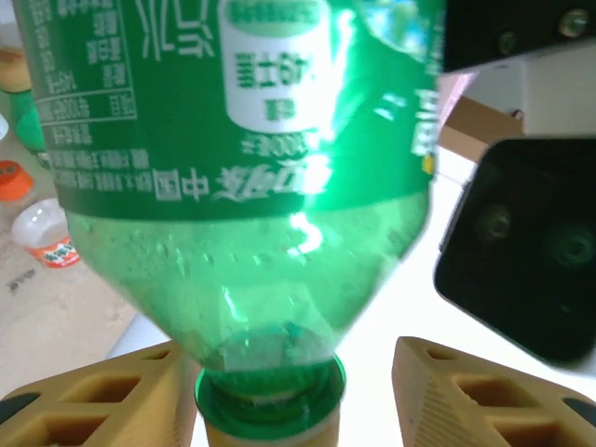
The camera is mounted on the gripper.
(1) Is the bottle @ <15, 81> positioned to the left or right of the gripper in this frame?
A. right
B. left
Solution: B.
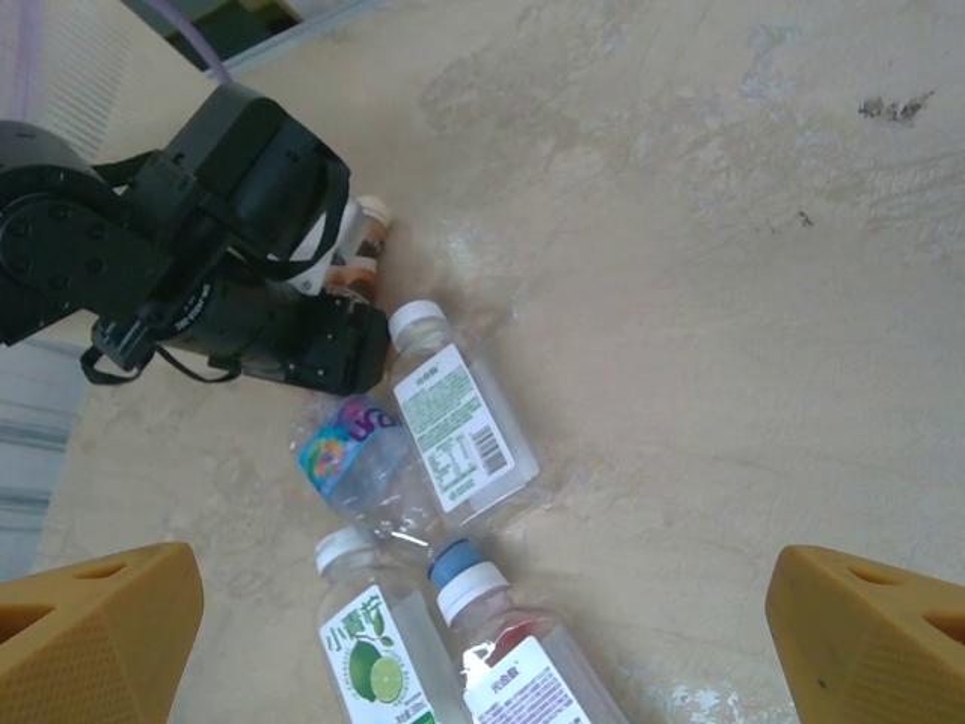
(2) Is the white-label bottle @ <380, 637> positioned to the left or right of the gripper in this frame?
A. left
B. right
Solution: A.
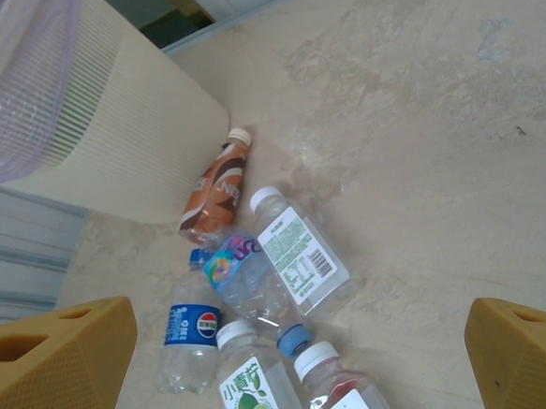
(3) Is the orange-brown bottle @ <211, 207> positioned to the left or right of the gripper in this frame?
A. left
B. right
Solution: A.
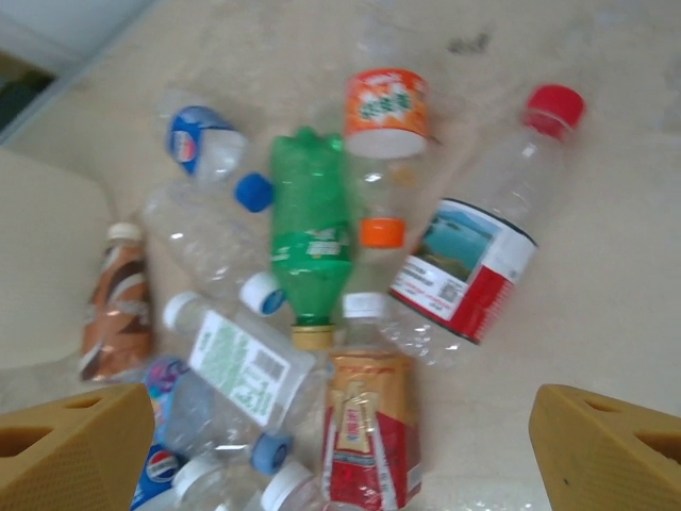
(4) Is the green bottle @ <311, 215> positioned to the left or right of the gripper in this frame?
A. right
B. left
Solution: B.
